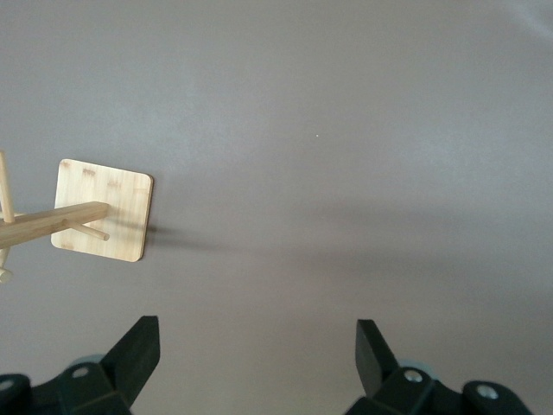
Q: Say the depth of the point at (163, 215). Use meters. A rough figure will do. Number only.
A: 0.60
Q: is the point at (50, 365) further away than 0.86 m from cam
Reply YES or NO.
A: NO
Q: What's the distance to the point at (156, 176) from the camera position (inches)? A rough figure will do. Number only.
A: 23
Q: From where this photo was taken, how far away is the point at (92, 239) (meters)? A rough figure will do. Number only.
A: 0.59
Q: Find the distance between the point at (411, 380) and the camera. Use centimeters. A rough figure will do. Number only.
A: 10
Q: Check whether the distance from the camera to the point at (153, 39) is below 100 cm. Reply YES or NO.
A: YES
